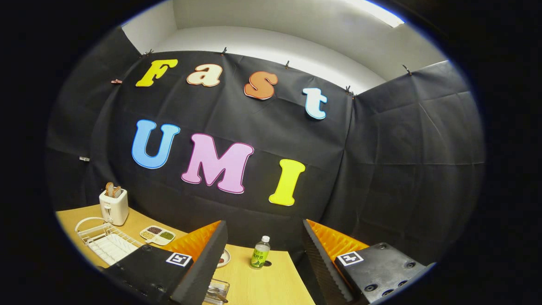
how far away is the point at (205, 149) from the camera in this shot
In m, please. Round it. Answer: ~0.75 m
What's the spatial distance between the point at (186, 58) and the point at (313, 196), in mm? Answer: ~1451 mm
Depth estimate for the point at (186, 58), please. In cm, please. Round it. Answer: ~81 cm
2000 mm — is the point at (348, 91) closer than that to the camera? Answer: yes
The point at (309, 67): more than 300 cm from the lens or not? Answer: no
